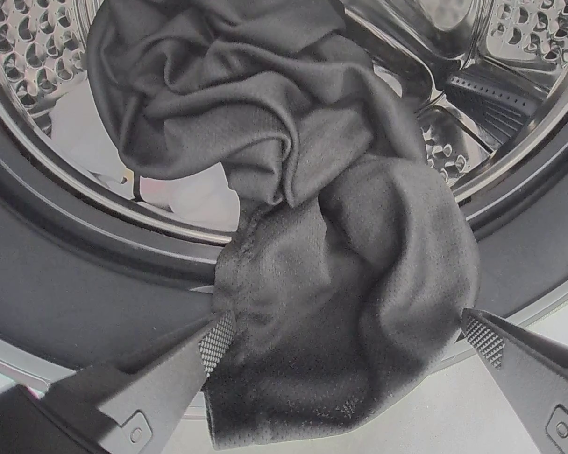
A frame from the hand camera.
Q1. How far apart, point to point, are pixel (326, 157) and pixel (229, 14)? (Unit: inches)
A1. Around 3.4 inches, point to point.

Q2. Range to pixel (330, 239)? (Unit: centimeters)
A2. 11.9 centimeters, roughly.

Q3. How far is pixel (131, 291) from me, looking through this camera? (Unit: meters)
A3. 0.100 meters or so.

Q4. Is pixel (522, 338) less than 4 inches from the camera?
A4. yes

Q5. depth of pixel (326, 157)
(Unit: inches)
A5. I'd estimate 4.2 inches.

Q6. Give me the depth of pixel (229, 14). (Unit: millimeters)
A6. The depth is 93 millimeters.

